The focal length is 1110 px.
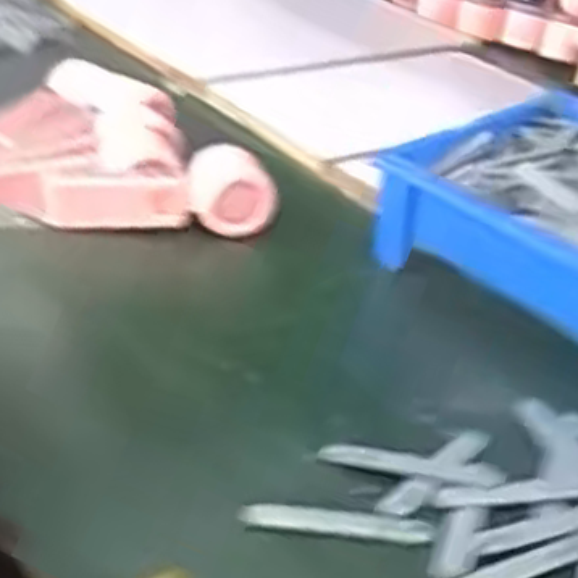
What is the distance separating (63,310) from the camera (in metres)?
0.752

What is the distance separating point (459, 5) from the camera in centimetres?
140.1

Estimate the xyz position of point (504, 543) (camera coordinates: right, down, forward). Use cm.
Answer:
(11.1, 13.1, 57.5)

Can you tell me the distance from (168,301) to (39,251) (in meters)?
0.110

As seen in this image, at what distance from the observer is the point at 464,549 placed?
1.862 feet

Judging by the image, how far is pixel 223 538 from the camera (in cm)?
56.4

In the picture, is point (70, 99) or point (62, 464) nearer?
point (62, 464)

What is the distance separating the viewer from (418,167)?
0.804 m

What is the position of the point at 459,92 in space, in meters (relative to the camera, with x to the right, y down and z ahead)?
(0.187, -0.215, 1.223)

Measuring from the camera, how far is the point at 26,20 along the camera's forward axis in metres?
1.251

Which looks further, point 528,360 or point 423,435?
point 528,360

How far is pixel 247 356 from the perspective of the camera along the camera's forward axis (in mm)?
721

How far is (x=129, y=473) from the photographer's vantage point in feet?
1.980

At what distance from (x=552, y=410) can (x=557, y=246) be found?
0.366ft

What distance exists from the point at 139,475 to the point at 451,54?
816 millimetres

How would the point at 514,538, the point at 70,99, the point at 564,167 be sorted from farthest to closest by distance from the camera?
1. the point at 70,99
2. the point at 564,167
3. the point at 514,538

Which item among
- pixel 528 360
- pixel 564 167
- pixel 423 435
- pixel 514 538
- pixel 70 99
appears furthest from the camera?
pixel 70 99

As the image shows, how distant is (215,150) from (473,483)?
0.374 meters

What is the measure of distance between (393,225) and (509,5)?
0.638 metres

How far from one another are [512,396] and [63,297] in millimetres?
310

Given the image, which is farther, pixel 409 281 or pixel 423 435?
pixel 409 281

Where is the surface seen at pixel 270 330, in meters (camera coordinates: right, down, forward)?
(-0.013, 0.028, 0.751)

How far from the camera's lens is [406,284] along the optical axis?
0.798 meters
